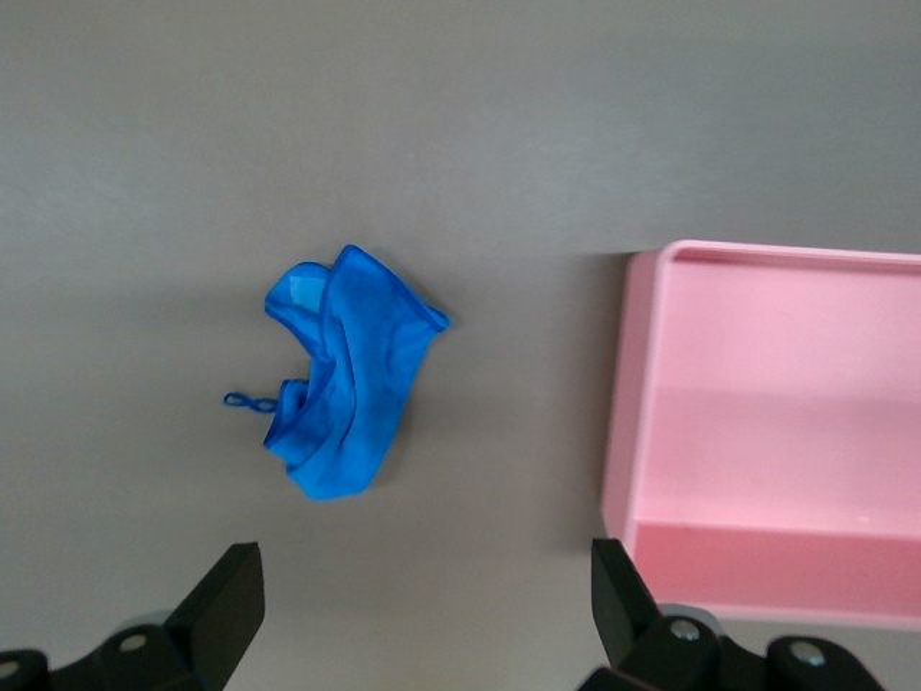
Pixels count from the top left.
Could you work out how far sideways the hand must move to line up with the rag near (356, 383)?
Approximately 6.6 centimeters to the left.

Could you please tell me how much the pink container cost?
Sorry, I can't tell from the photo.

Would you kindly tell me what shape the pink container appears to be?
It appears to be rectangular with rounded corners, though part of it is out of view.

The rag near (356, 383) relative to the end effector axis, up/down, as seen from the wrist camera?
A correction of 0.5 centimeters up.

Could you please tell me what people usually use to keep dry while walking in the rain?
An umbrella or a raincoat.

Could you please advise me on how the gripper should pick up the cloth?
Please pinch a raised fold of the fabric gently and lift it straight up.

